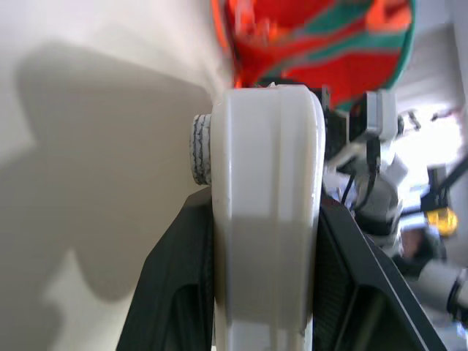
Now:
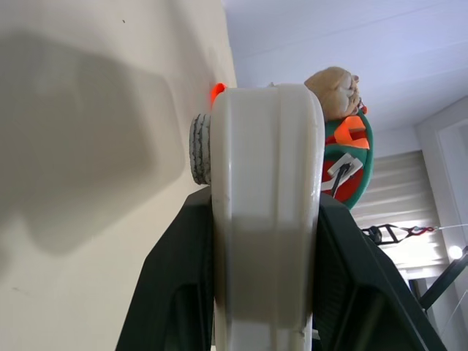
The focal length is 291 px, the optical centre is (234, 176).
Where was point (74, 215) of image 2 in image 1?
[18, 162]
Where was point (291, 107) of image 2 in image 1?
moved
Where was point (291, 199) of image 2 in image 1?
moved
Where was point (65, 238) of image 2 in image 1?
[15, 198]
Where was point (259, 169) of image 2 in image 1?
moved
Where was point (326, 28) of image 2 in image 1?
out of view
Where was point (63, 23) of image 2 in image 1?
out of view
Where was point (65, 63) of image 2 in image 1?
out of view
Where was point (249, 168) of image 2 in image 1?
moved
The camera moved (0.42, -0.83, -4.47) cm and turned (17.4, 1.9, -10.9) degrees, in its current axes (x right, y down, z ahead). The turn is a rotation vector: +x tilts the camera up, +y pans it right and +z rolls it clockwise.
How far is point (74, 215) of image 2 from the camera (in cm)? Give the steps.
Match in image 1: (18, 162)
Lens distortion: small
Without the rotation = (18, 162) rotated by (-17.4, -1.9, 10.9) degrees = (-1, 208)
Parallax in x = -1 - 74 = -75 px
Pixels from centre = -1 - 234 = -235 px
Depth = (focal length · move right - pixels from centre · move ahead) / parallax = (291 · 0.42 - (-235) · (-4.47)) / (-75) = (122.22 - 1050.45) / (-75) = -928.23 / (-75) = 12.4 cm
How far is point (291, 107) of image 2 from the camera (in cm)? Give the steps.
Match in image 1: it moved, so can't triangulate
Depth by eye ≈ 6.7 cm
